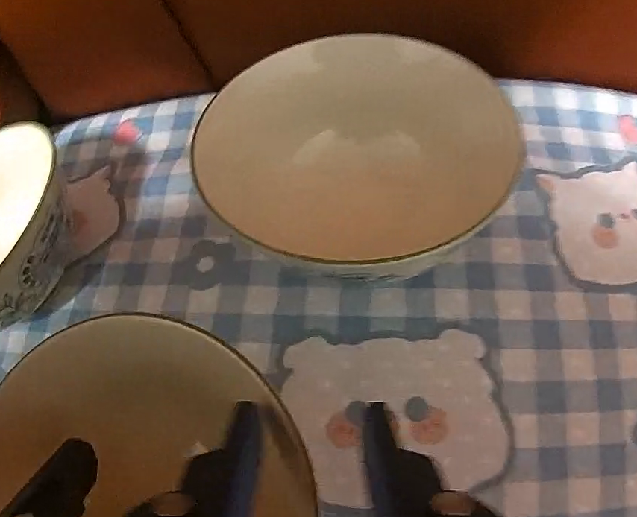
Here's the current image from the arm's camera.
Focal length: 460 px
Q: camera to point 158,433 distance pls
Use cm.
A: 13.5
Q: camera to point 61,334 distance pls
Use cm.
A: 13.5
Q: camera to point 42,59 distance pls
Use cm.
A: 24.2
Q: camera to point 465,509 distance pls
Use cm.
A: 7.2
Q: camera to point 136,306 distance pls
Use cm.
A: 22.1
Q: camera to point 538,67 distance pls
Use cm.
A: 25.9
